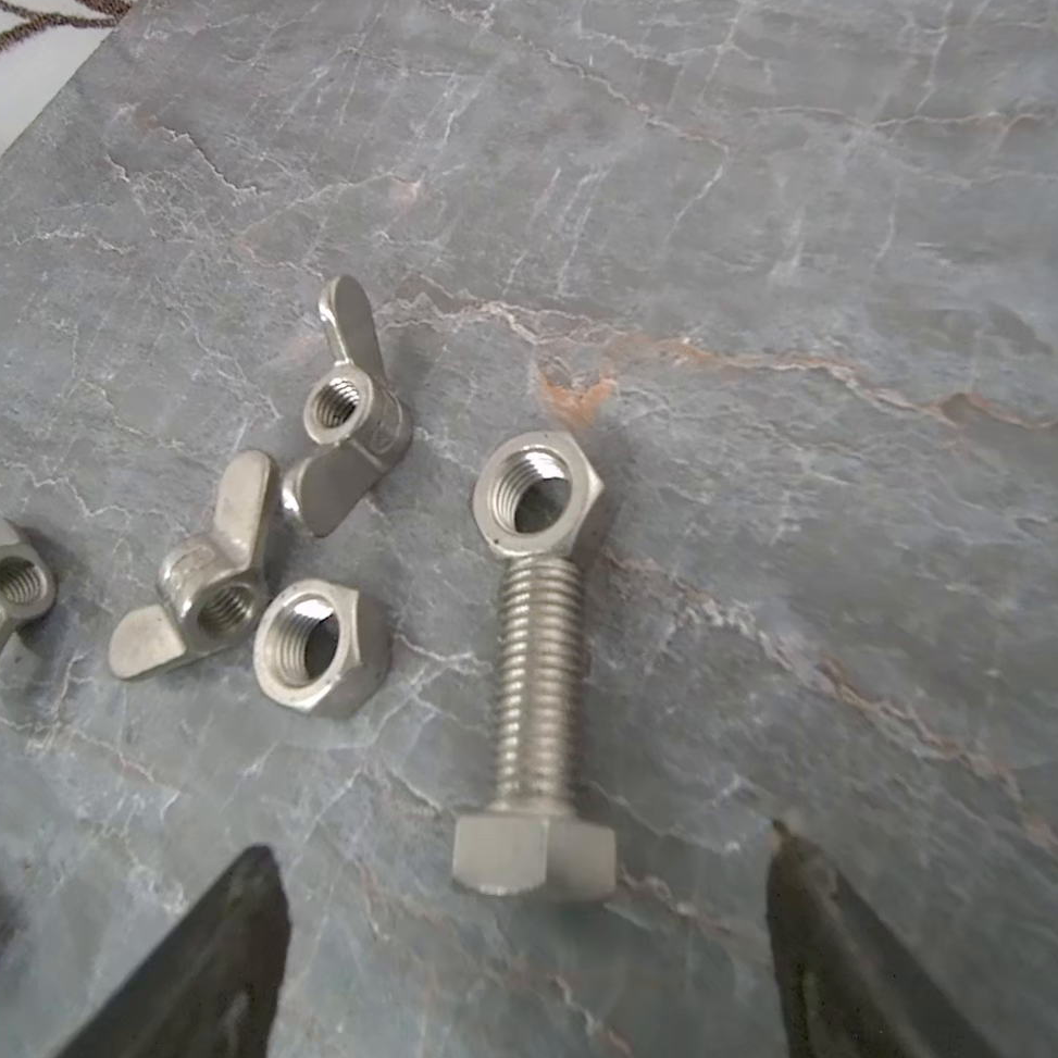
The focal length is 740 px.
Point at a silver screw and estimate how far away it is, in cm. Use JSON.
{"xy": [536, 676], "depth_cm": 12.2}
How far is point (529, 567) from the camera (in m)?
0.130
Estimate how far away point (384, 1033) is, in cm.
12.2
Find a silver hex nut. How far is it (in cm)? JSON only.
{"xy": [539, 497], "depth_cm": 14.6}
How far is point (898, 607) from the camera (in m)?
0.117
